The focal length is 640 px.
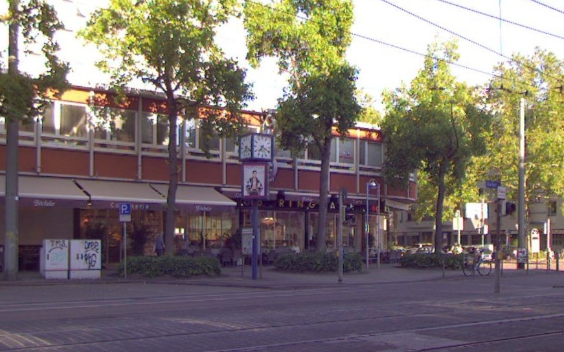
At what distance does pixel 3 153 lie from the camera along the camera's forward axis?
22670 millimetres

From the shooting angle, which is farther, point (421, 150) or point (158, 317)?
point (421, 150)

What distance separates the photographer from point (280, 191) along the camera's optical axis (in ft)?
121

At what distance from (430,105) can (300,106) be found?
972 centimetres

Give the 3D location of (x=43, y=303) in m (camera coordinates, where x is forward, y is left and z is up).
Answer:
(15.23, 5.77, -2.95)

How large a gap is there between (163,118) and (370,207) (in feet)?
51.5

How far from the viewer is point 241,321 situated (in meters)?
10.3

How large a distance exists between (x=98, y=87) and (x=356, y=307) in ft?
65.5

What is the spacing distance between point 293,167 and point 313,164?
4.95 ft

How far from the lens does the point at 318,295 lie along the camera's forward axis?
54.8 ft

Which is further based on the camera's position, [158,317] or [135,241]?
[135,241]

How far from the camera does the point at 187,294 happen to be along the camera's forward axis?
1793cm

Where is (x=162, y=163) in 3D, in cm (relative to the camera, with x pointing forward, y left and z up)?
(3051, 566, 56)

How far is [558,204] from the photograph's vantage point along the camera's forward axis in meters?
66.8

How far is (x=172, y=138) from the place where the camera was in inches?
1051

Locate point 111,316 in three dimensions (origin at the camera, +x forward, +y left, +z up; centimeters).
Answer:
(1147, 310, -246)

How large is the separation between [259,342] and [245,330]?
1.07 metres

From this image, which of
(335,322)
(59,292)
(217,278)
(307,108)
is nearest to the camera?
(335,322)

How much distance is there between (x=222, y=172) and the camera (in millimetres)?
32361

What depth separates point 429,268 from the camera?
3117 centimetres

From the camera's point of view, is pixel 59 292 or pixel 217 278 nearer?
pixel 59 292

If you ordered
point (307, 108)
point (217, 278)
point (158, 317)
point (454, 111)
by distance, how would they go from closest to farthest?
1. point (158, 317)
2. point (217, 278)
3. point (307, 108)
4. point (454, 111)

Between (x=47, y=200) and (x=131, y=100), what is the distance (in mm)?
6657
